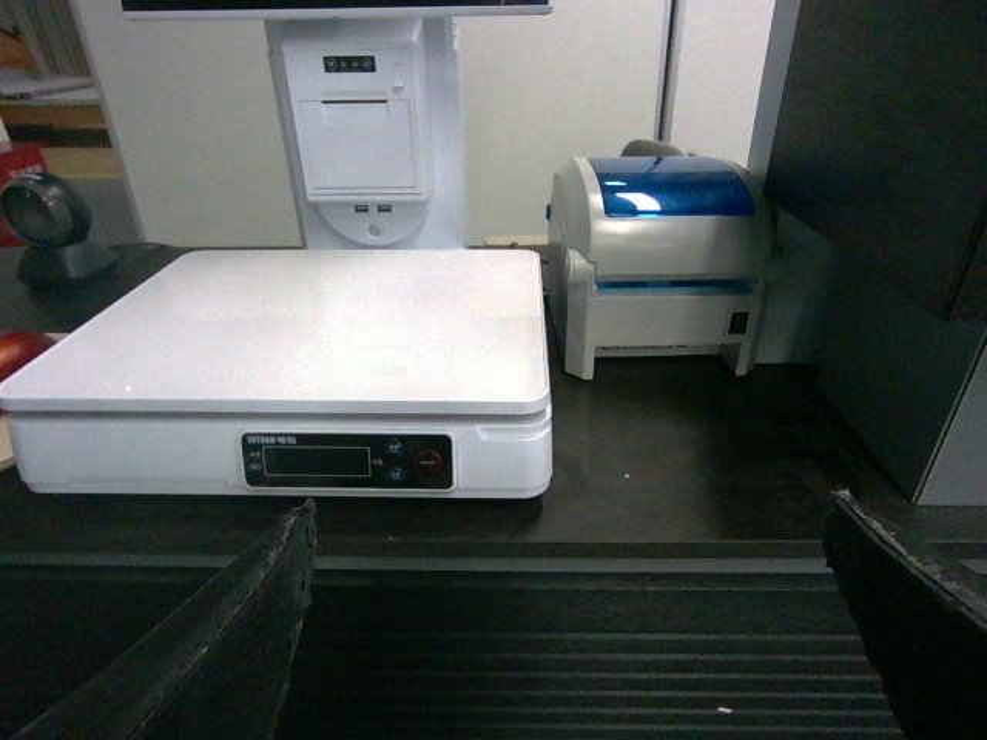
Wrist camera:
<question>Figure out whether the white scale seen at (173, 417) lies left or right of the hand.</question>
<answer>For the white scale seen at (173, 417), it's left.</answer>
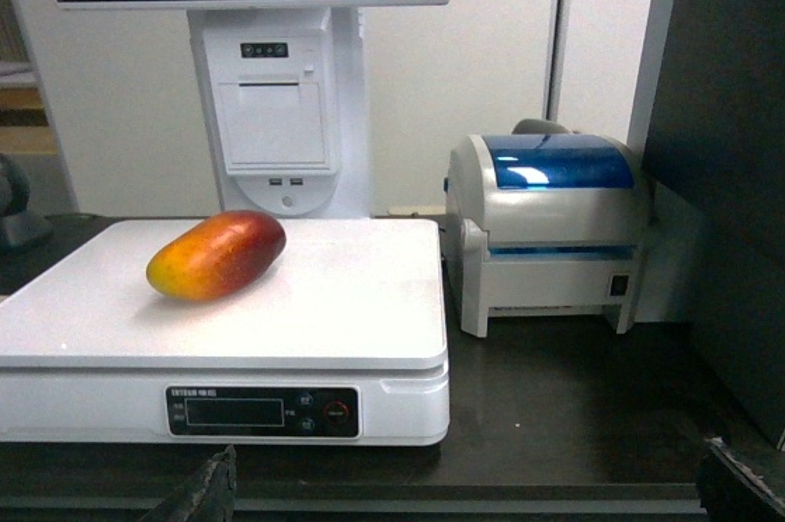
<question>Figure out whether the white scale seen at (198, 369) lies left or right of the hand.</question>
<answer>For the white scale seen at (198, 369), it's left.</answer>
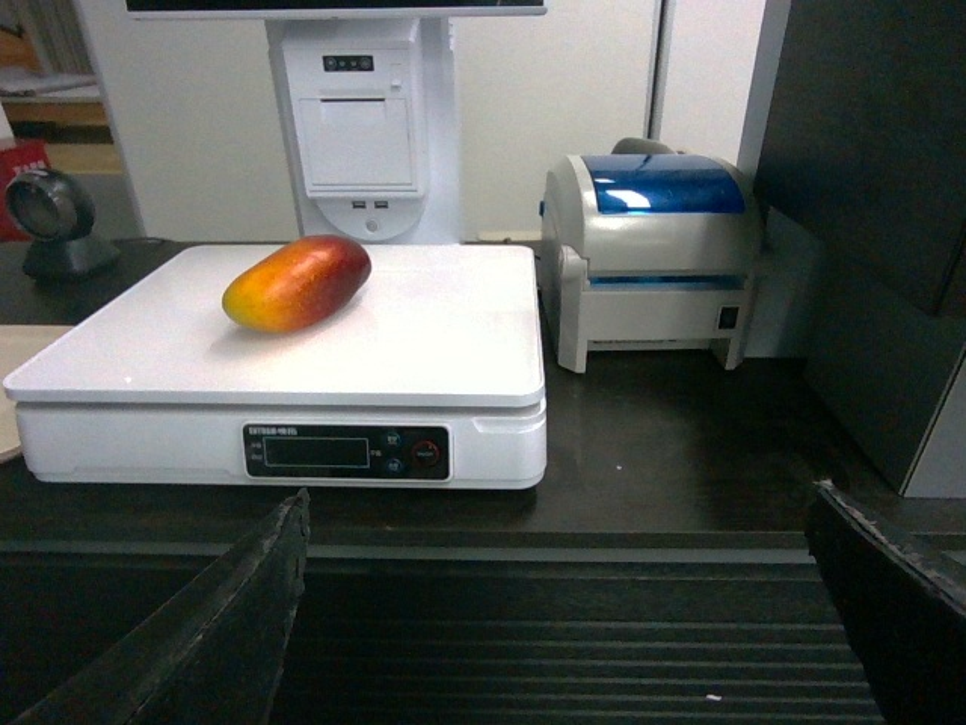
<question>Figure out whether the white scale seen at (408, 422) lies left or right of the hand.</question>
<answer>For the white scale seen at (408, 422), it's left.</answer>
